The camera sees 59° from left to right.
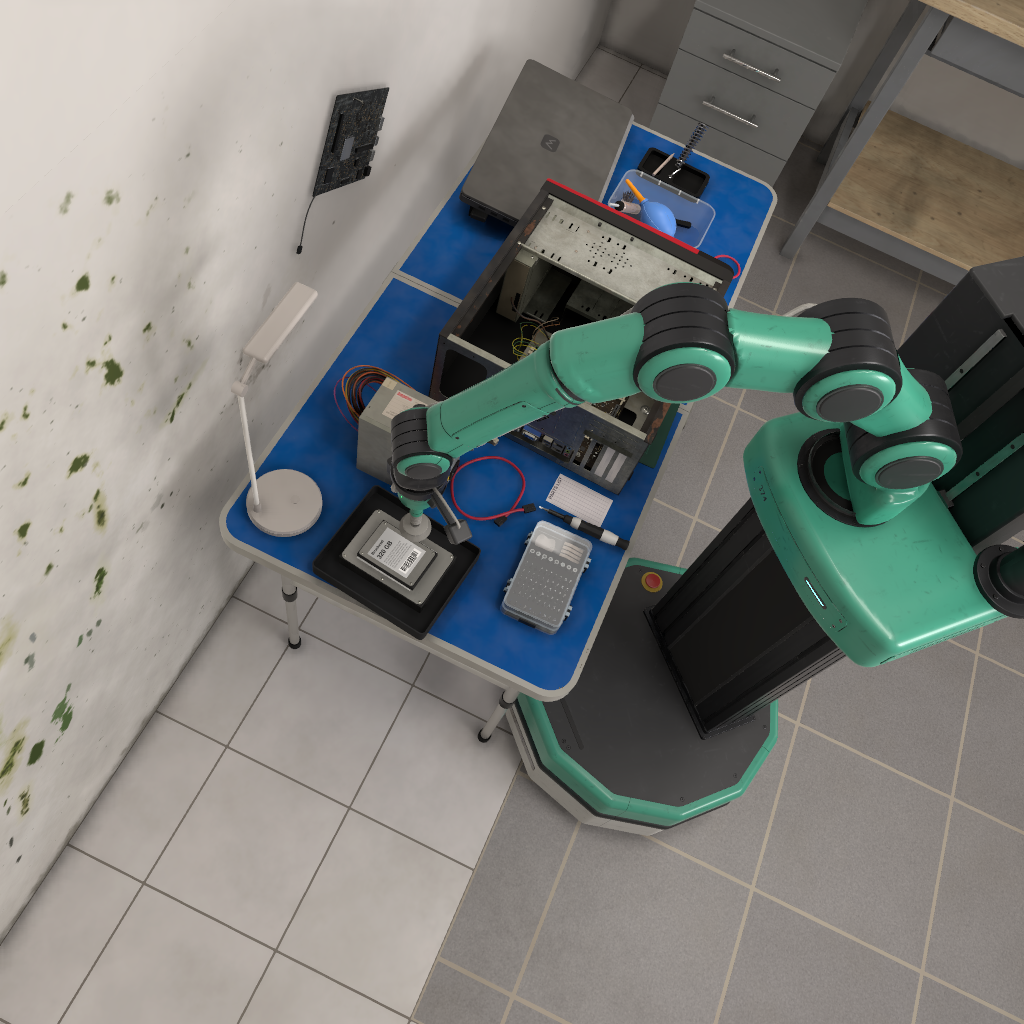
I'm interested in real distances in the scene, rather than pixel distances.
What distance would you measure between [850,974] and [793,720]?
54.0 cm

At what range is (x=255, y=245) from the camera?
1344 millimetres

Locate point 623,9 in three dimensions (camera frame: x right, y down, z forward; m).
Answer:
(0.378, -1.702, 3.050)

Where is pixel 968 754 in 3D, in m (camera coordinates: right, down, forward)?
(1.109, 0.589, 2.187)

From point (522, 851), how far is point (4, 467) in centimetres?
131.7

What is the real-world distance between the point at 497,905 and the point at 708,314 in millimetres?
1440

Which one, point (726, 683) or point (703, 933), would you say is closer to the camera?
point (726, 683)

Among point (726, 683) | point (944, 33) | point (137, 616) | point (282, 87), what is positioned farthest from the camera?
point (944, 33)

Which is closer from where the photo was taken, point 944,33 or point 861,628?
point 861,628

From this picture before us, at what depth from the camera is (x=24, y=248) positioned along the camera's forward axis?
34.40 inches

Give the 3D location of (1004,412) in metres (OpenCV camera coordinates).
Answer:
(0.535, -0.108, 0.977)

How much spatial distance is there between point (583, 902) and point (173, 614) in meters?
1.020

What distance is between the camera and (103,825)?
1.781m

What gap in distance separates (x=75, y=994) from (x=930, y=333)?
5.870ft

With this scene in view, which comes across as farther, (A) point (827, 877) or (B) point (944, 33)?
(B) point (944, 33)

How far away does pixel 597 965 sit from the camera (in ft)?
5.991

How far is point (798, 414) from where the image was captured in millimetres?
1100

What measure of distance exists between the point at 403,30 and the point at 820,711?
1.716 metres

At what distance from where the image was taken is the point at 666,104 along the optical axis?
2653mm

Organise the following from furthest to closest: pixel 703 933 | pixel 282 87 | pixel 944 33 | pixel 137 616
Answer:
1. pixel 944 33
2. pixel 703 933
3. pixel 137 616
4. pixel 282 87

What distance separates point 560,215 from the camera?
1562mm

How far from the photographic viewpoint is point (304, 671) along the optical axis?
78.36 inches

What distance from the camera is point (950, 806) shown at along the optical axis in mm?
2118
